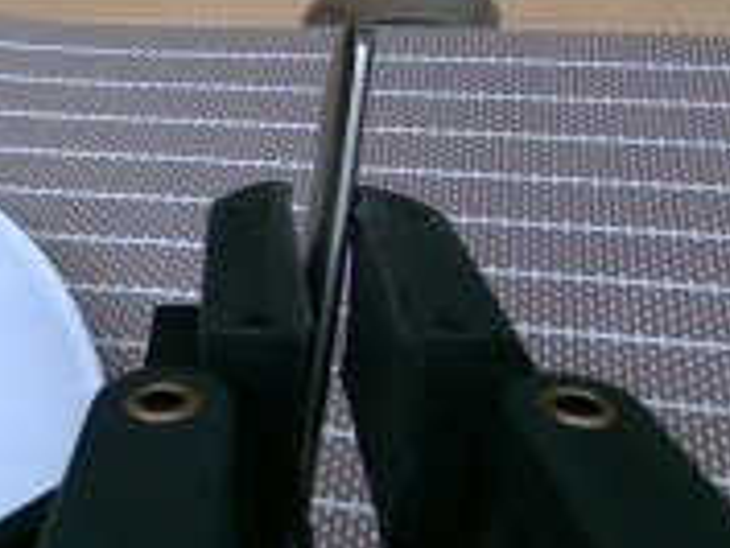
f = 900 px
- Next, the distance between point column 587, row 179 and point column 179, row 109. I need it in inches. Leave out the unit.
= 3.7
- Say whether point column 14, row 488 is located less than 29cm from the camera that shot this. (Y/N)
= Y
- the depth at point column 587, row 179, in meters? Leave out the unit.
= 0.192
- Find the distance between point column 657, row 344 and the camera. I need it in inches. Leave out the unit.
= 6.6
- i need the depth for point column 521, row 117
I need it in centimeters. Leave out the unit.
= 20.4
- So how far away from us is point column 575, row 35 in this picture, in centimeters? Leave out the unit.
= 22.2
